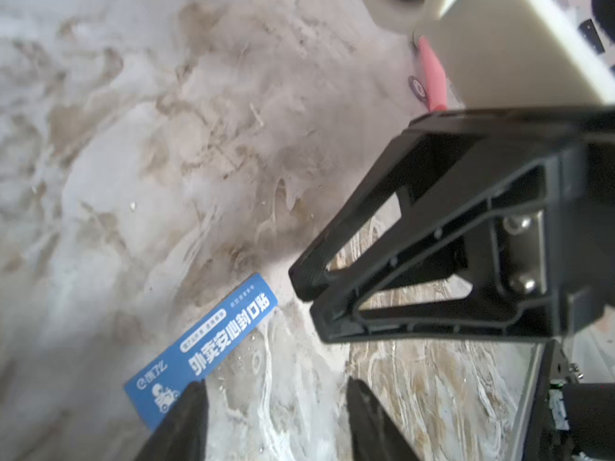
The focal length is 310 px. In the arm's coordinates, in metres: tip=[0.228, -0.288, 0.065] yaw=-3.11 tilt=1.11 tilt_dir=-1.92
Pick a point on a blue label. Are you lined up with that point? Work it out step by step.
Blue label: pixel (189, 359)
Spot straight below the gripper: (205, 399)
Offset right in the image ~ -0.010 m
Offset up in the image ~ 0.014 m
Image right, in the arm's axes = (cos(yaw), sin(yaw)) = (cos(-3.11), sin(-3.11)) = (-1.000, -0.032)
Image up, in the arm's axes = (-sin(yaw), cos(yaw)) = (0.032, -1.000)
Move = offset right * image right + offset up * image up = -0.010 * (-1.000, -0.032) + 0.014 * (0.032, -1.000) = (0.010, -0.014) m
Goal = tip + move = (0.228, -0.288) + (0.010, -0.014) = (0.238, -0.302) m
Distance to move = sqrt(0.010**2 + (-0.014)**2) = 0.017 m
Lined up (within 0.02 m)? 0.017 < 0.02, so yes
